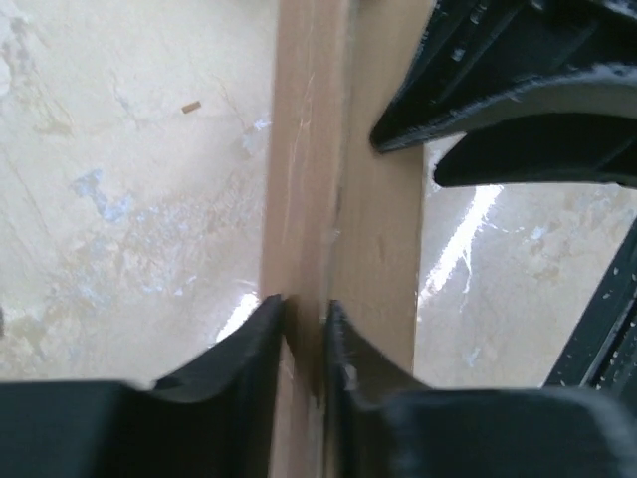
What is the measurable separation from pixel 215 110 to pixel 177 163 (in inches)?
2.44

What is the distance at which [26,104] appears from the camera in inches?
14.30

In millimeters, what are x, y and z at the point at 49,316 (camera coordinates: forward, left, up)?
(350, 252, -67)

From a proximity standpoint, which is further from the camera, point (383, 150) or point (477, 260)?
point (477, 260)

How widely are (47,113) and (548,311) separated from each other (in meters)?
0.505

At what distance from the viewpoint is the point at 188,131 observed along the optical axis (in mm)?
363

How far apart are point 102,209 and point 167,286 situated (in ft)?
0.311

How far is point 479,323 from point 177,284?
27.8 centimetres

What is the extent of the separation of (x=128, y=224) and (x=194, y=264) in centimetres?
7.2

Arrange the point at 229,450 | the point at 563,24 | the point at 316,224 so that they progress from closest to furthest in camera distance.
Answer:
the point at 229,450 < the point at 563,24 < the point at 316,224

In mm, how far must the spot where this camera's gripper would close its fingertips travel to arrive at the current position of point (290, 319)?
8

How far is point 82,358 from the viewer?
34.8 cm

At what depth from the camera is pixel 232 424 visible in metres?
0.067

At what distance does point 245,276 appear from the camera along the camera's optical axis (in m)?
0.354

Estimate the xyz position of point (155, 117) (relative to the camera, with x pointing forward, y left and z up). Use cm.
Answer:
(36.4, 16.0, 11.8)

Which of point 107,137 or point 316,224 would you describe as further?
point 107,137

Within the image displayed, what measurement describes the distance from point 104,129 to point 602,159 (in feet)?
1.275

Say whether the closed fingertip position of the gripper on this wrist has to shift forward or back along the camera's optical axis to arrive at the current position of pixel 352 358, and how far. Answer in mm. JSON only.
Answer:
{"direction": "back", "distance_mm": 60}

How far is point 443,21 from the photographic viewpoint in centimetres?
14.6

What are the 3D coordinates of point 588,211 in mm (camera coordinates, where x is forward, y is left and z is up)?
(362, -249, 29)

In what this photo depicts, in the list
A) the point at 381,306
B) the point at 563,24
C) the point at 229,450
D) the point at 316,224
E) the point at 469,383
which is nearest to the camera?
the point at 229,450

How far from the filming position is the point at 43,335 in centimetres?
34.9

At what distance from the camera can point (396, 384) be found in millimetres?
72

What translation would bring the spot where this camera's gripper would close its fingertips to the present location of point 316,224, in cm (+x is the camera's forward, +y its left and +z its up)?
(0.2, -0.5, 3.1)

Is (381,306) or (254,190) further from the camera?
(254,190)

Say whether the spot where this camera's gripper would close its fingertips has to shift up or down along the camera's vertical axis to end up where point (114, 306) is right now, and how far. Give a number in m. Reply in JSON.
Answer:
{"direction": "down", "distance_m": 0.034}

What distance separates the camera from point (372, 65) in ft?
0.574
